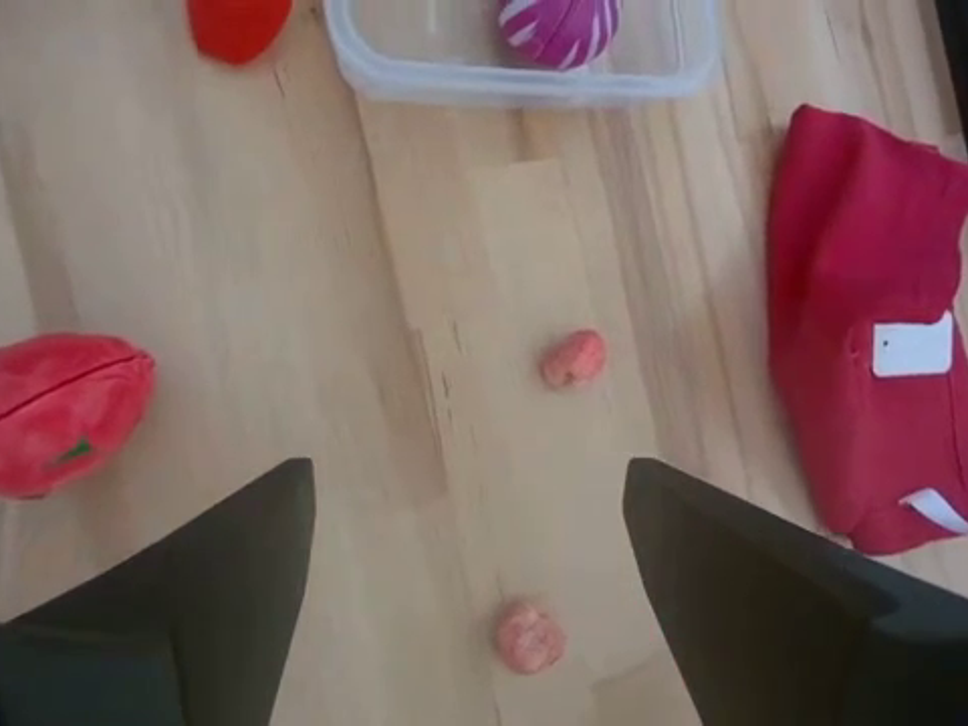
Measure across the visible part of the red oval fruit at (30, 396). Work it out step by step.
True size ≈ 5.0 cm
Edge pixels: (24, 497), (34, 338)
Size in the image = √((34 − 24)² + (497 − 338)²) = 159 px
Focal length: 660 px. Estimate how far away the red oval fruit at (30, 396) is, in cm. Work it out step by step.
Depth = focal length × true size / size in the image = 660 × 5.0 / 159 = 20.8 cm
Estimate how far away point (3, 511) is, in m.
0.229
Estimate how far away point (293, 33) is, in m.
0.272
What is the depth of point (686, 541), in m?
0.087
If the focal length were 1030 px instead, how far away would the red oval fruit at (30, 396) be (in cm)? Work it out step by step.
Depth = focal length × true size / size in the image = 1030 × 5.0 / 159 = 32.4 cm
